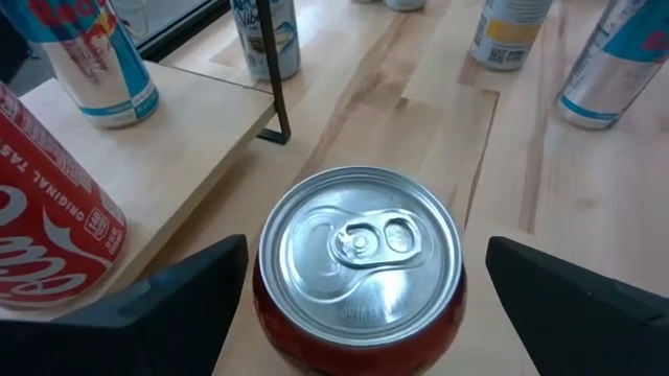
Q1. From where this photo was taken, how far away is the red can at (362, 265)?
(1) 3 in (2) 2 in (3) 1 in
A1. (1) 3 in

Q2. If I'm looking through this camera, how far away is the shelf at (157, 146)?
(1) 25 in (2) 42 in (3) 15 in (4) 9 in
A2. (4) 9 in

Q3. What's the distance from my viewpoint to the Coca-Cola can at (42, 218)?
(1) 10 in (2) 5 in (3) 3 in
A3. (2) 5 in

Q4. How far from the camera would you say the surface at (570, 342) is?
(1) 2 in (2) 4 in (3) 3 in
A4. (3) 3 in

